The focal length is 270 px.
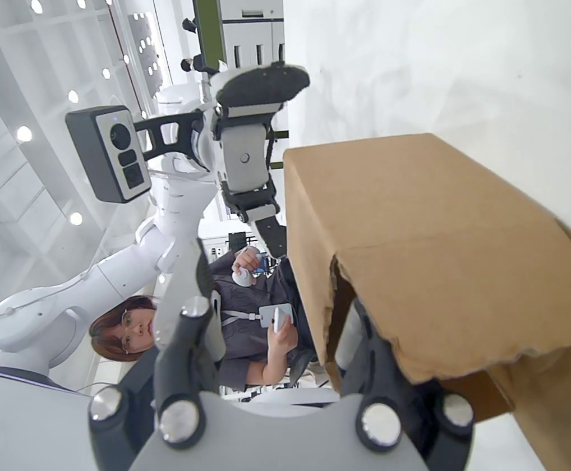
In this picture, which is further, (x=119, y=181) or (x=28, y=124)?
(x=28, y=124)

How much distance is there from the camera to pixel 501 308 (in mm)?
65

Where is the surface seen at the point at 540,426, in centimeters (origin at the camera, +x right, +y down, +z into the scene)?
(9.4, 7.1, 8.7)

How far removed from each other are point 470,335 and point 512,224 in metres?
0.045

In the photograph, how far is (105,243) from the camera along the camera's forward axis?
4.921 meters

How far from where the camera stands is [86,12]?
464.0cm

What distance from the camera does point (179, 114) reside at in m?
0.250

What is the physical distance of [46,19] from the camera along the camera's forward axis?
12.659 ft

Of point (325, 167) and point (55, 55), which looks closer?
point (325, 167)

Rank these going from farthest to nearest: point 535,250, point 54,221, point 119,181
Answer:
point 54,221 > point 119,181 > point 535,250

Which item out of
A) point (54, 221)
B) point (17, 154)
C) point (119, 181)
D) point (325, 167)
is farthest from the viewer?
point (54, 221)

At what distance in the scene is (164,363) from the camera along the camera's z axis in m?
0.070

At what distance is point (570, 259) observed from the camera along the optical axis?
2.82 inches

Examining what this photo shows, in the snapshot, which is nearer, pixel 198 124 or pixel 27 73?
pixel 198 124

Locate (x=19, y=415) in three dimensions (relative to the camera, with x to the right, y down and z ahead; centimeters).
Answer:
(-33.0, 22.2, 30.2)

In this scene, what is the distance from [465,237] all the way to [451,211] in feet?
0.039

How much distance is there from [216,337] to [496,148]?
0.126 m

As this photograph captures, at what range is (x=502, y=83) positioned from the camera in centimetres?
9.2

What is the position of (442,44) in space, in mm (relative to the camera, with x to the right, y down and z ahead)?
(72, -88, 116)

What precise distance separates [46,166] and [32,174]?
0.283 m

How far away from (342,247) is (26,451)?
0.455 m

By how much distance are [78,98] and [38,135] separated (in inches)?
44.47

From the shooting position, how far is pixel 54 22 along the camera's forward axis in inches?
157.22
